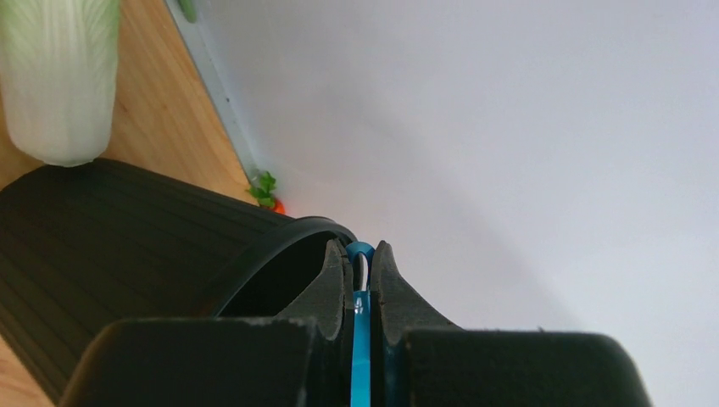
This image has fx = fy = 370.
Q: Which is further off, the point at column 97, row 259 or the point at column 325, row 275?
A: The point at column 97, row 259.
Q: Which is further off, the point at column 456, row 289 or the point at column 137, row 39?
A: The point at column 456, row 289.
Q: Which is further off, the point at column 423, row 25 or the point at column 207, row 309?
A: The point at column 423, row 25.
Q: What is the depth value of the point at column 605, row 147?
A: 11.5 inches.
